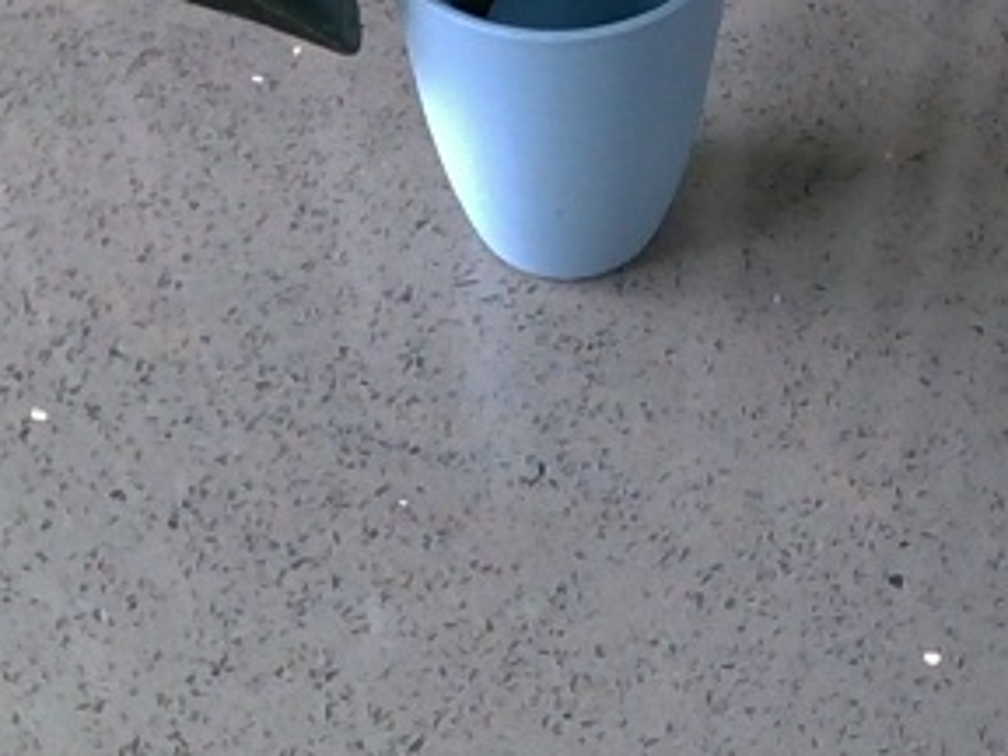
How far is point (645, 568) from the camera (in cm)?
32.3
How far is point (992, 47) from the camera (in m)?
0.444
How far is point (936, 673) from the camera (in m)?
0.310
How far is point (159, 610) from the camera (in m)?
0.316
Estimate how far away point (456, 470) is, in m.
0.340
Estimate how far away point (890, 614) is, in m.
0.317
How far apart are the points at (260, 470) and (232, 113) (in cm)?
12.6
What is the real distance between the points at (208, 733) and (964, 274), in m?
0.227
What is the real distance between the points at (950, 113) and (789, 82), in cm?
5.1
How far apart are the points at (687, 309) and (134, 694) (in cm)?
16.5
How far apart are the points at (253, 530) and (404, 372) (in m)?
0.055
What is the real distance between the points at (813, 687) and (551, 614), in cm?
6.2
